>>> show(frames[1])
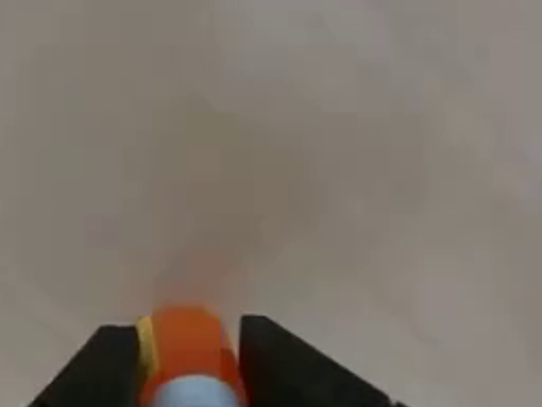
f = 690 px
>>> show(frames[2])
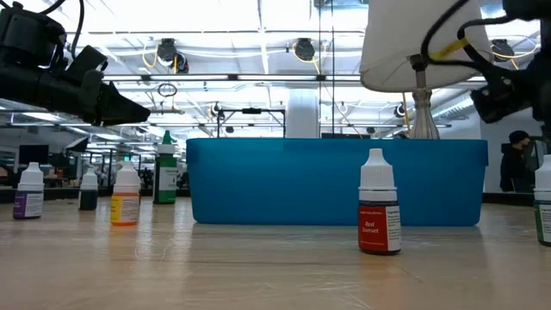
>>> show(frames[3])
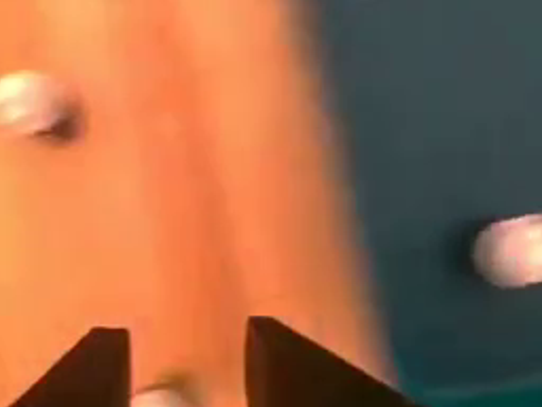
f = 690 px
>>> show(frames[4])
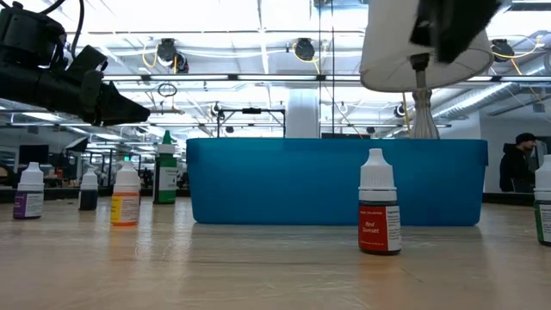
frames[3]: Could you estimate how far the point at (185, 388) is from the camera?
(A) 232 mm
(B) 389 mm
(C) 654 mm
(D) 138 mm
(A) 232 mm
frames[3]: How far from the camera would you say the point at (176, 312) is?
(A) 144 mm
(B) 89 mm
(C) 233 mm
(C) 233 mm
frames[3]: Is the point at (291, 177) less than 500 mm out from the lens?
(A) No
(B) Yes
(B) Yes
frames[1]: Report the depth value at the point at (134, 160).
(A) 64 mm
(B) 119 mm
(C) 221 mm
(B) 119 mm
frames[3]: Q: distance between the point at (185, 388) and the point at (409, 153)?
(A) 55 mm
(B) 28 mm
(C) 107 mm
(C) 107 mm
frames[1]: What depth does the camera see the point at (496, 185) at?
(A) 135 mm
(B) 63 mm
(A) 135 mm
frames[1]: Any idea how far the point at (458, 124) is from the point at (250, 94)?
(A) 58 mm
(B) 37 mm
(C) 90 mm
(B) 37 mm
